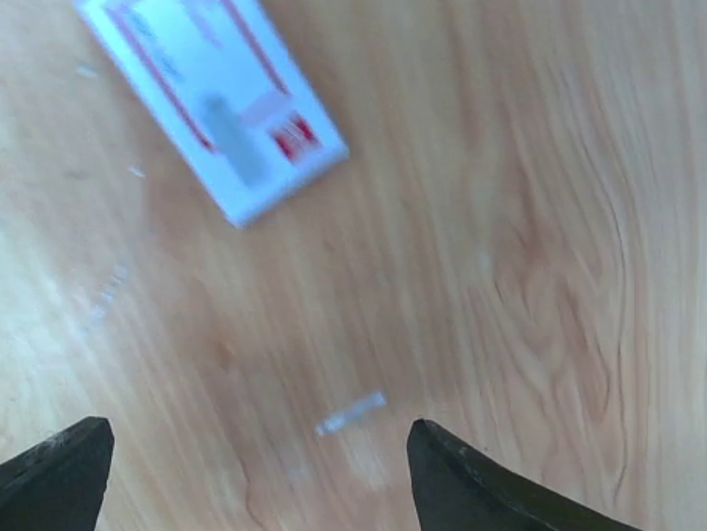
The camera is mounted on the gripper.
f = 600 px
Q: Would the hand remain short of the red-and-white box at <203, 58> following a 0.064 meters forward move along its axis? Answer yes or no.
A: Yes.
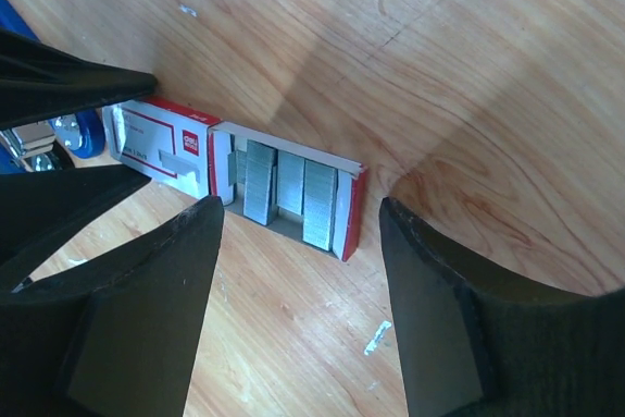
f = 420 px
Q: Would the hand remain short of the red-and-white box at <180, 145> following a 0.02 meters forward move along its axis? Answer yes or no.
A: Yes.
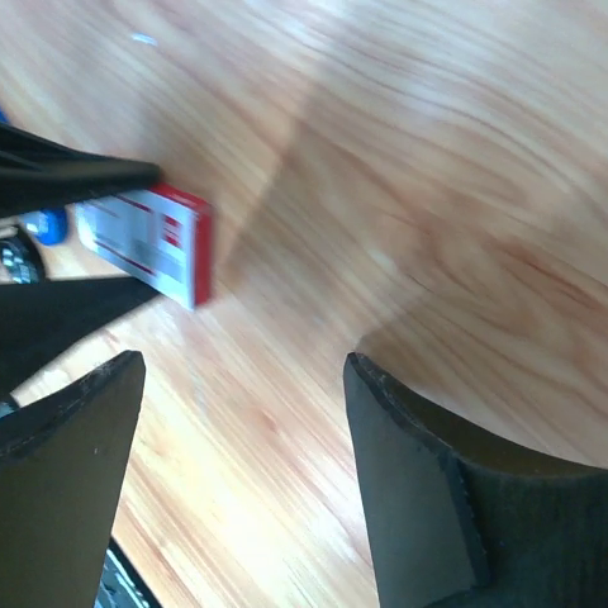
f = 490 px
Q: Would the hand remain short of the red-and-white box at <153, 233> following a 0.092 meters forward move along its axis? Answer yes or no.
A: No.
